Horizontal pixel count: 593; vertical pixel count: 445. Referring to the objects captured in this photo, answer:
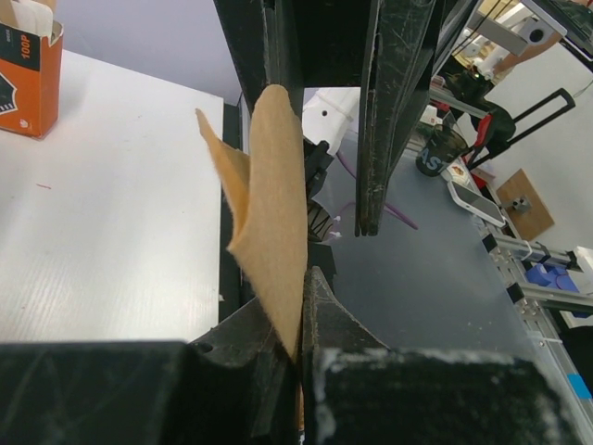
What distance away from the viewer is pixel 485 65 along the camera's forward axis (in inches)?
53.42

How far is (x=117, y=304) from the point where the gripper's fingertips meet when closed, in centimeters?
34.7

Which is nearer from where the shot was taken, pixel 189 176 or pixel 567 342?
pixel 189 176

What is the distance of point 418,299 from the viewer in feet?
2.04

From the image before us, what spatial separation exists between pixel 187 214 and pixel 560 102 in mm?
2208

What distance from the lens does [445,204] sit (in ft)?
2.78

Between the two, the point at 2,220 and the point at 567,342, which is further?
the point at 567,342

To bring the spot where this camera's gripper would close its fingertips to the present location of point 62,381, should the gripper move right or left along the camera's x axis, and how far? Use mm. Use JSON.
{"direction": "left", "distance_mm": 22}

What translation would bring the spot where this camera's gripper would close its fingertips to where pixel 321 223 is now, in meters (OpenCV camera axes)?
(0.038, -0.016, 0.481)

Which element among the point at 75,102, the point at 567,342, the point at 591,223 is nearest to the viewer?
the point at 75,102

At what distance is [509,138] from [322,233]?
1.79 metres

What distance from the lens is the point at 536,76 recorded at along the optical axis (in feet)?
8.18

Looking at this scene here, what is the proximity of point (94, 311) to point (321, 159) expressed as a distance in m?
0.29

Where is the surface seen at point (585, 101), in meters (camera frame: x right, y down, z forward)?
(1.671, -0.701, 2.230)

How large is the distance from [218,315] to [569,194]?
2411 mm

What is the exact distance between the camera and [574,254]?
2.871ft

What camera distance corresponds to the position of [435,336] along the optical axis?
58.5cm

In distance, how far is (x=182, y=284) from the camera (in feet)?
1.56

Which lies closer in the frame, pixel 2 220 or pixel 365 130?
pixel 365 130

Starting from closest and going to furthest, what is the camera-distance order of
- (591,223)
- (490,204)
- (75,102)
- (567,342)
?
1. (75,102)
2. (567,342)
3. (490,204)
4. (591,223)

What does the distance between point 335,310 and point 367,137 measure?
6.1 centimetres

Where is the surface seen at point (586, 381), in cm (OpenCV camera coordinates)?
(55.0, 30.2, 72.5)

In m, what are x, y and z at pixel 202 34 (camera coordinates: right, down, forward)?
(-0.164, -0.328, 0.711)

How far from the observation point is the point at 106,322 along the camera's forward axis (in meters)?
0.41

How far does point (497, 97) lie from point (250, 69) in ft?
10.19

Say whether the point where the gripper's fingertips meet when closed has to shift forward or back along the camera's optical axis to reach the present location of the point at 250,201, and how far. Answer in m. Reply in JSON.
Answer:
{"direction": "back", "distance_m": 0.071}

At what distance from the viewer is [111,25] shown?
68.5 centimetres
